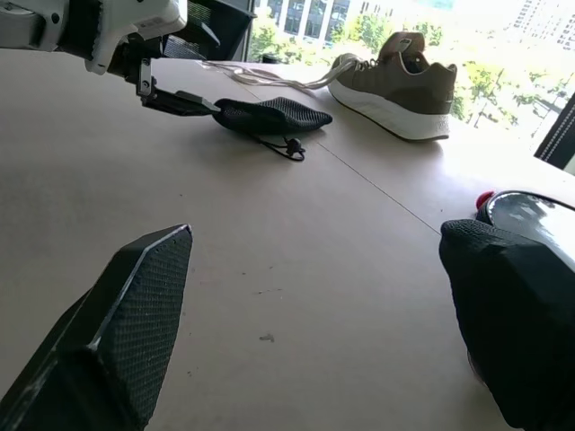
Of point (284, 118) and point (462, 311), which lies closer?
point (462, 311)

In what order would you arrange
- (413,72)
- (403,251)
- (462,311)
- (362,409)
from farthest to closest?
1. (413,72)
2. (403,251)
3. (362,409)
4. (462,311)

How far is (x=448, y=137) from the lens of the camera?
54.5cm

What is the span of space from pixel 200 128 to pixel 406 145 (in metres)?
0.294

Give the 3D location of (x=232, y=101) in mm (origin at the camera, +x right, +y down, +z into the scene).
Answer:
(-55, -122, 378)

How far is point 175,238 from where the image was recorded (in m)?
0.090

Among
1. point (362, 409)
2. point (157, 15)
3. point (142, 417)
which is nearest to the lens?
point (142, 417)

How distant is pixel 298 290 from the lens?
0.242 meters

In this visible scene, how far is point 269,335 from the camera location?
20.8cm

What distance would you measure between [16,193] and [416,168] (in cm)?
41.9

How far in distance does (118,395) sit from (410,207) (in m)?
0.348

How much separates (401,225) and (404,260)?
0.053 meters

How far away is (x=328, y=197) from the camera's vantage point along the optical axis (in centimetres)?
35.2

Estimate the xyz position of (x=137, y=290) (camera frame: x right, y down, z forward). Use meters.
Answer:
(-0.028, 0.014, 0.067)

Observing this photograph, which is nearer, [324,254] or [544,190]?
[324,254]

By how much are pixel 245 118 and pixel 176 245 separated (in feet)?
1.021

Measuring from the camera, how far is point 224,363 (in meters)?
0.187

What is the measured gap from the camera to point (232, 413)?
0.165 m

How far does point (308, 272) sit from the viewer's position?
259 millimetres

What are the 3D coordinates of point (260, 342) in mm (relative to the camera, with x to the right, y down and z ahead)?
(-14, 73, 203)

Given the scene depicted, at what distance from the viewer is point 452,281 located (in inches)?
3.57

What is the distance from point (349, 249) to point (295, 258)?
1.96 inches

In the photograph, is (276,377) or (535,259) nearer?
(535,259)
